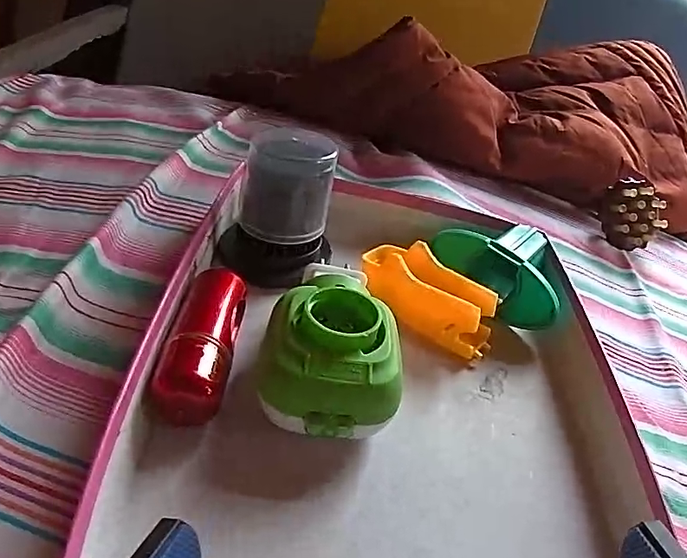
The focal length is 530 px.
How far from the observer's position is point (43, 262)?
247 mm

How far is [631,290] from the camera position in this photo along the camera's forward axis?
36.5cm

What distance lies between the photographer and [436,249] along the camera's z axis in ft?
0.92

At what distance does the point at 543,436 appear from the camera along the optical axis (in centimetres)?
21.2

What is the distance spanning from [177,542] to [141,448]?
0.08 metres

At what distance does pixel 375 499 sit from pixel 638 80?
649mm

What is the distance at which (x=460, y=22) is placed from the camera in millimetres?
875

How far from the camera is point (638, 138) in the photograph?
0.52 m

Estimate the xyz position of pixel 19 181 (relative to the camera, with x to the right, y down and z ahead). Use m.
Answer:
(-0.215, -0.073, 0.303)

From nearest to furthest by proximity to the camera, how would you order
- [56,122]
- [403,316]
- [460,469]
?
[460,469] → [403,316] → [56,122]

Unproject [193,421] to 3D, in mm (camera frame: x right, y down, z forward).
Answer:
(-53, 48, 177)

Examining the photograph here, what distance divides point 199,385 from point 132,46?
37.89 inches

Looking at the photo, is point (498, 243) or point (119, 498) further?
point (498, 243)

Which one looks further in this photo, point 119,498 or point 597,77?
point 597,77

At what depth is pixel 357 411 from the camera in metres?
0.17

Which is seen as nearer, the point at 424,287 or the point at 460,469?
the point at 460,469

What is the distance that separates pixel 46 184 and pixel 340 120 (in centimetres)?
24.1

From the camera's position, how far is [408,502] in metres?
0.17

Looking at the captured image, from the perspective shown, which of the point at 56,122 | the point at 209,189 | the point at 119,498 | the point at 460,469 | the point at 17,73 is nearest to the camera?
the point at 119,498

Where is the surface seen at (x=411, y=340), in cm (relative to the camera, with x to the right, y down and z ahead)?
(3.1, 2.8, 24.6)

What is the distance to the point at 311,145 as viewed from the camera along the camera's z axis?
0.813ft

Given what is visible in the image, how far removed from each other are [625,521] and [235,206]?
0.809ft
